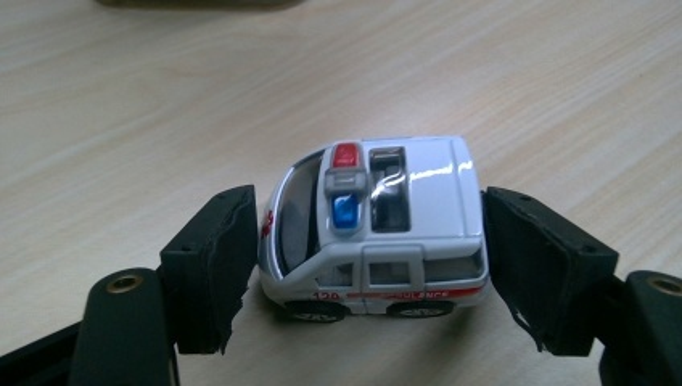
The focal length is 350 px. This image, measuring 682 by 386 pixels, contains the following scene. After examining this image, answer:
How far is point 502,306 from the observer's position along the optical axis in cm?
10.6

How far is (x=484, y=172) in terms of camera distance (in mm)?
129

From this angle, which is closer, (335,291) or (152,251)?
(335,291)

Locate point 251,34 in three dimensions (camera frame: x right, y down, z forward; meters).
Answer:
(-0.044, -0.077, 0.170)

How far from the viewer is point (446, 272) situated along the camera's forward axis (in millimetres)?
81

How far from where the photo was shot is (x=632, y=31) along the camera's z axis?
0.543ft

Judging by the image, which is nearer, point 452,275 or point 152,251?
point 452,275

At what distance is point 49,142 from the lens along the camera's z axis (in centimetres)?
14.0

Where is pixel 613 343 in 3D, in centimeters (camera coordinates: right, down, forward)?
(4.9, 2.7, 6.2)

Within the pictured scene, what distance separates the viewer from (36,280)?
0.113m

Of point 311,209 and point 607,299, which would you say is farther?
point 311,209

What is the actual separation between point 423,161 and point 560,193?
67mm

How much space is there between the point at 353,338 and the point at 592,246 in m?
0.066

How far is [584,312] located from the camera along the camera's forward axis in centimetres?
6.5

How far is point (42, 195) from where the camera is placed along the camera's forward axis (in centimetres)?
12.8

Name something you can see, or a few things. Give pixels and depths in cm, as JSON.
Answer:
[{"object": "toy ambulance", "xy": [378, 234], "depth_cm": 8.0}]

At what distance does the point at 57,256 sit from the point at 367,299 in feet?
0.350

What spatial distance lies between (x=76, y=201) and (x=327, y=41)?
0.124 metres
